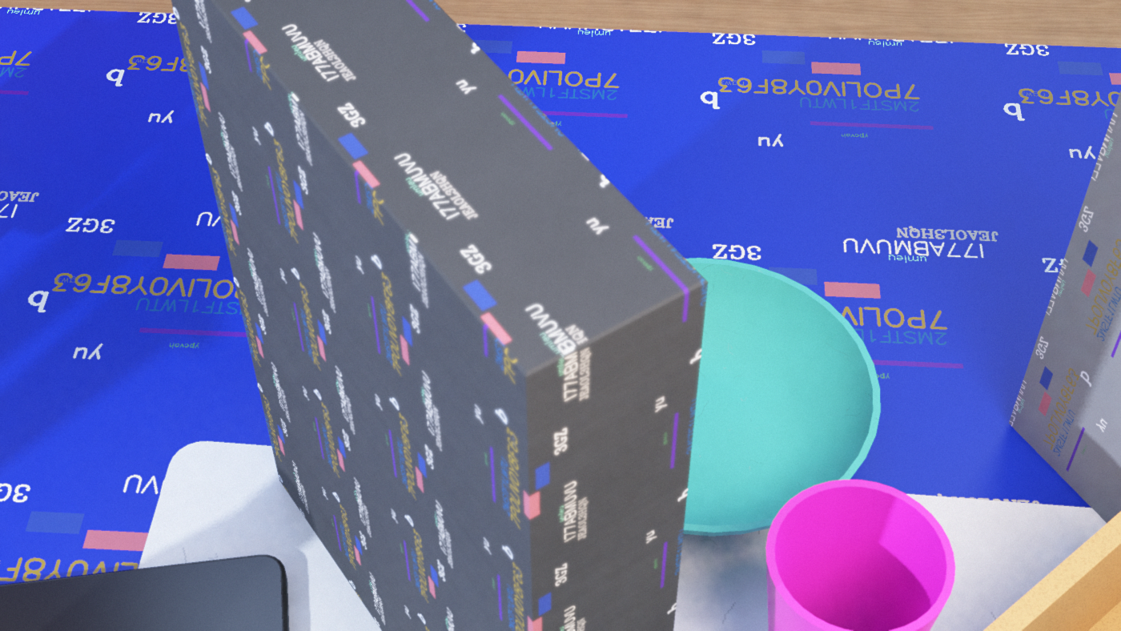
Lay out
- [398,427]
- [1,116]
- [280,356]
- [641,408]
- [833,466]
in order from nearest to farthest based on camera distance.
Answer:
1. [641,408]
2. [398,427]
3. [280,356]
4. [833,466]
5. [1,116]

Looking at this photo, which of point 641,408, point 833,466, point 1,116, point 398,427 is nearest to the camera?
point 641,408

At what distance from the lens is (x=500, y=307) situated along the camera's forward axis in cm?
40.3

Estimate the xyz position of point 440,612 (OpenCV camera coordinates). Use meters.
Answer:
(-0.040, 0.100, 0.566)

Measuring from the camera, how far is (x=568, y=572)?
0.468 metres

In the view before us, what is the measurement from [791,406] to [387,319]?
30.7 cm

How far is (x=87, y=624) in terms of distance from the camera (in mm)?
660

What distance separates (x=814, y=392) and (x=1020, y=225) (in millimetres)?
160

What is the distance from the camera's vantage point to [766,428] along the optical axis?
2.385 feet

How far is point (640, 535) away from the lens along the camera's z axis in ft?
1.570

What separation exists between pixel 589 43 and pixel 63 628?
418 millimetres

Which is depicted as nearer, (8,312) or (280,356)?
(280,356)

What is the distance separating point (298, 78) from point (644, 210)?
0.379m

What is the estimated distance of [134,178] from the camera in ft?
2.734

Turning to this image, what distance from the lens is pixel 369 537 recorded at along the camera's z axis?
610 millimetres

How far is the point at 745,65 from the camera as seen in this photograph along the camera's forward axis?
888 mm

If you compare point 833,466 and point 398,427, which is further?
point 833,466

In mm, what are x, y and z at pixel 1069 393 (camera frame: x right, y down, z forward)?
(208, 32, 685)

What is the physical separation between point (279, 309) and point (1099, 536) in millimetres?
305

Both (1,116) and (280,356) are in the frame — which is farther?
(1,116)

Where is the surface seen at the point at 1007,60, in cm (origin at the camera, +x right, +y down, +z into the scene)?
(23.8, -13.6, 89.0)

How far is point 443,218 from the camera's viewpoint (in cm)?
42.2

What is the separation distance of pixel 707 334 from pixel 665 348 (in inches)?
13.21
